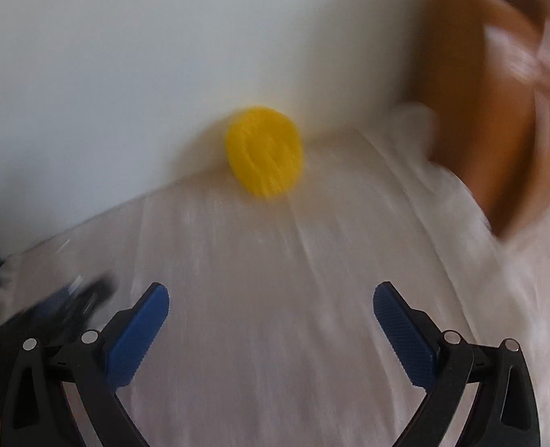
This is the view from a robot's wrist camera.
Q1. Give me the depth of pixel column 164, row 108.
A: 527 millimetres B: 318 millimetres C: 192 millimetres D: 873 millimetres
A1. C

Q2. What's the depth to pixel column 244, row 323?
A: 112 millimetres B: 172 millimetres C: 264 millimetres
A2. B

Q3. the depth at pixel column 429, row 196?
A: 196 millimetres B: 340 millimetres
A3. A

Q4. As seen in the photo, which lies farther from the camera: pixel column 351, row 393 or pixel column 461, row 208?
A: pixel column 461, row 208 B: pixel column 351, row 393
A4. A

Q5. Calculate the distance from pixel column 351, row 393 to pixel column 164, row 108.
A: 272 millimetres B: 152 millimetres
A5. A

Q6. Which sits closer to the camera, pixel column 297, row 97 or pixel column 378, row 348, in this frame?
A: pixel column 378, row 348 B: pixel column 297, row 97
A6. A

